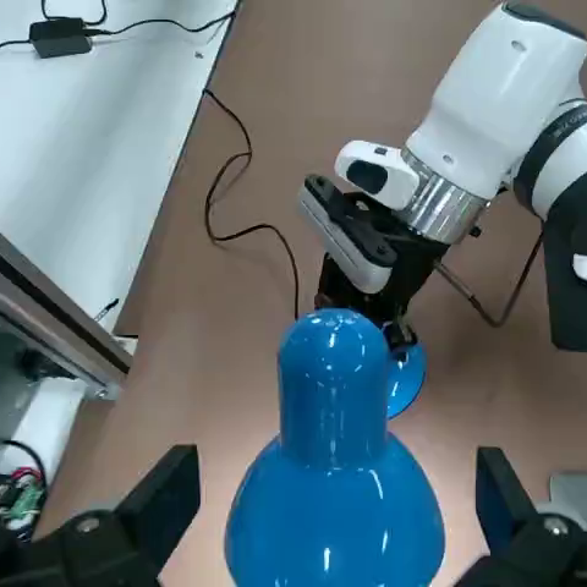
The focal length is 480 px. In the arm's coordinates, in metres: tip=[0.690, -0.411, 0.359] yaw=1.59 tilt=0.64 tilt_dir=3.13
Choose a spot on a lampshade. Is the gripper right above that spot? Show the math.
Lampshade: pixel (335, 491)
Where the gripper would land: (341, 460)
Offset right in the picture ~ -0.001 m
Offset up in the picture ~ -0.010 m
Picture right, in the arm's axes = (cos(yaw), sin(yaw)) = (cos(1.59), sin(1.59)) = (-0.019, 1.000)
Picture up, in the arm's axes = (-sin(yaw), cos(yaw)) = (-1.000, -0.019)
Move = offset right * picture right + offset up * picture up = -0.001 * (-0.019, 1.000) + (-0.010) * (-1.000, -0.019) = (0.010, -0.001) m
Target = tip + move = (0.690, -0.411) + (0.010, -0.001) = (0.700, -0.412) m
Distance to move = sqrt(0.010**2 + (-0.001)**2) = 0.010 m
Lined up (within 0.02 m)? 0.010 < 0.02, so yes
